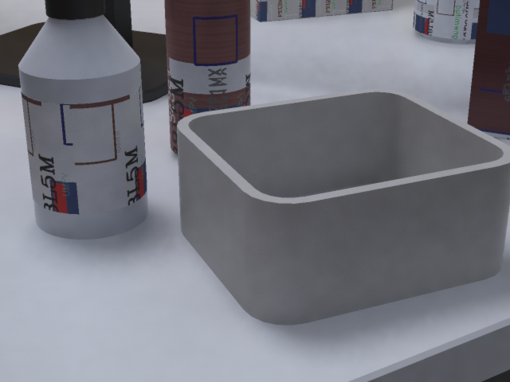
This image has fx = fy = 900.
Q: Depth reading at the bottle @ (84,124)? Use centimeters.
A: 45.4
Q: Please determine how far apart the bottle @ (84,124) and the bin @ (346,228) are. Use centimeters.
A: 14.9
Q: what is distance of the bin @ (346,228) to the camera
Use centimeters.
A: 39.4
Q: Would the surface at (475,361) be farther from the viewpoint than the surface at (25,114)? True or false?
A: false
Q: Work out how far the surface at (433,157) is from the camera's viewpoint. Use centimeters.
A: 49.4
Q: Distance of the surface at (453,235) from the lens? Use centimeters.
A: 42.2
